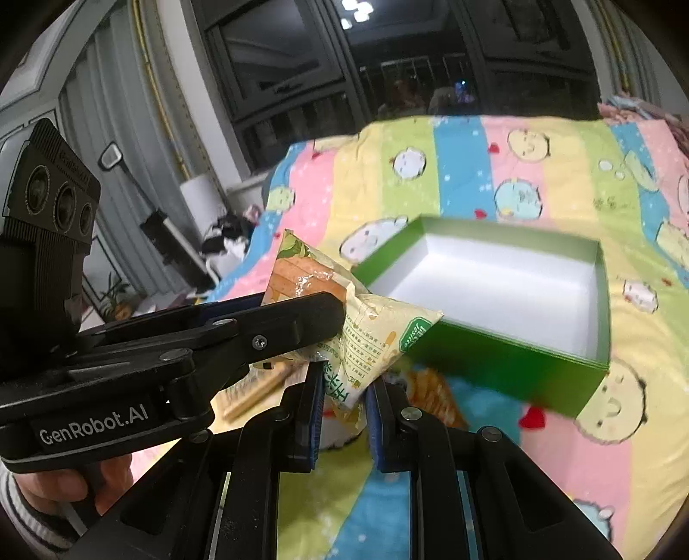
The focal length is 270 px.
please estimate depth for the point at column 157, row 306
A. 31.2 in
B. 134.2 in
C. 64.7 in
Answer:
C.
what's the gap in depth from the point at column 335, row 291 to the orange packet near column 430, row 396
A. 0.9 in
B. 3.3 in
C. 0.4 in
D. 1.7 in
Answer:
B.
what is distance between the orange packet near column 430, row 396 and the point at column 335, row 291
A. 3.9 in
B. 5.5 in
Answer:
B.
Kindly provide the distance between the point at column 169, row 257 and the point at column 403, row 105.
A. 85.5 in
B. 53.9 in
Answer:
B.
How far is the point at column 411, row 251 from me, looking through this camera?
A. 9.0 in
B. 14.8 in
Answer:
B.
